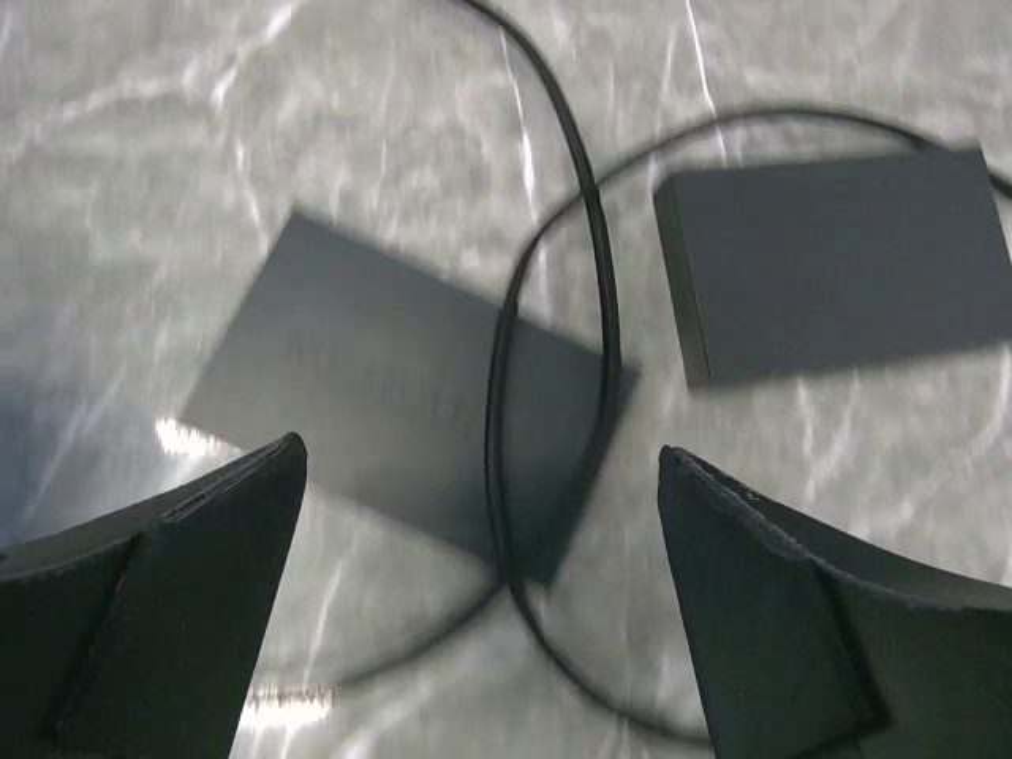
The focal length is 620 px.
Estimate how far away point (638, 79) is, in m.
0.305
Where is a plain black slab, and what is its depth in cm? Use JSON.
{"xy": [851, 261], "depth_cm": 27.6}
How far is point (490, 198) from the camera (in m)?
0.287
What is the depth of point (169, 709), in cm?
9.1
